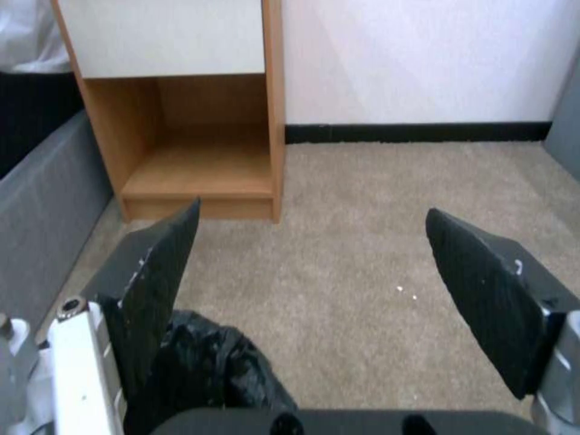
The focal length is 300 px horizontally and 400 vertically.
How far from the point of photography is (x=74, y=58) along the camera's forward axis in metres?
0.555

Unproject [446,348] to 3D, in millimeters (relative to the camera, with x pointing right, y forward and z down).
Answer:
(270, 506, 169)

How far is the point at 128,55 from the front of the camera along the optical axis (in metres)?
0.550

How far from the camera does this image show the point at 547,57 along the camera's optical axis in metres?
0.834

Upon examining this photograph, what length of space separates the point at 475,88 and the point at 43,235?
113.2 centimetres

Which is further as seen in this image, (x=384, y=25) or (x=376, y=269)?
(x=384, y=25)

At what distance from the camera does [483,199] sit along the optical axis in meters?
0.772

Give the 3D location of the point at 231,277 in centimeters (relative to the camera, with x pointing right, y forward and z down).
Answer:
(-12.2, 62.4, 9.4)

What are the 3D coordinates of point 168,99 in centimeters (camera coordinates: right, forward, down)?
(-37.4, 91.0, -27.2)

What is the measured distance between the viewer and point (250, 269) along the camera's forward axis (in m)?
0.635

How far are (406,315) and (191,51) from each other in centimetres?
54.1

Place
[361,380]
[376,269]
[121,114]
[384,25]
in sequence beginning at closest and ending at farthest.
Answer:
[361,380] → [376,269] → [121,114] → [384,25]

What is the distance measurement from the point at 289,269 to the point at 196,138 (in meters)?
0.454

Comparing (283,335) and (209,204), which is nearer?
(283,335)

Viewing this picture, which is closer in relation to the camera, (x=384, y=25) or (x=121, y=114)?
(x=121, y=114)

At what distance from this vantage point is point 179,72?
0.567 m

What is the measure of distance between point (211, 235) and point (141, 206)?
0.626ft

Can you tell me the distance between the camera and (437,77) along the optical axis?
87.4cm

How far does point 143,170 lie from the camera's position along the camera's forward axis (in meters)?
0.769

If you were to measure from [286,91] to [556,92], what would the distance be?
32.03 inches

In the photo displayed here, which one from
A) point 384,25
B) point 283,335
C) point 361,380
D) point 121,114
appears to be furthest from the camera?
point 384,25

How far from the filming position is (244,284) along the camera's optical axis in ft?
2.004

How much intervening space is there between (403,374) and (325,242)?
0.887 ft
